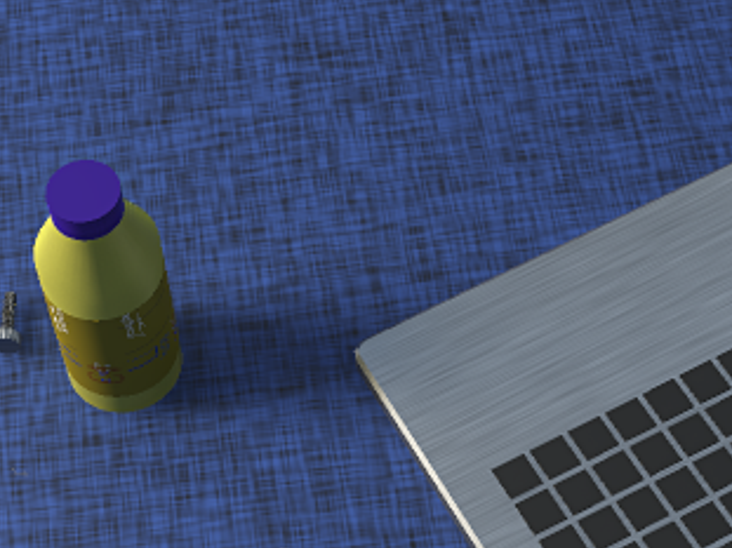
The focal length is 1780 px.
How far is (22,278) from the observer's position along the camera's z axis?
839mm

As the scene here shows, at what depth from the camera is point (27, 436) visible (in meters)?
0.793

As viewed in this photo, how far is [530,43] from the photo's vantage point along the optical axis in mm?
912

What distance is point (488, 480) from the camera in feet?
2.519

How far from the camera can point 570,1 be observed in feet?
3.038

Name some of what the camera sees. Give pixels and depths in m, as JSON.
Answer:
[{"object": "bottle", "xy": [107, 290], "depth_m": 0.717}]

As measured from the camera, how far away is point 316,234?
851 mm

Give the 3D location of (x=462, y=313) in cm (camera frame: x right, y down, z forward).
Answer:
(4.3, 1.8, 81.3)

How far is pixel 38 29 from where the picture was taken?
92.1 cm

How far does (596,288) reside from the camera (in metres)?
0.820
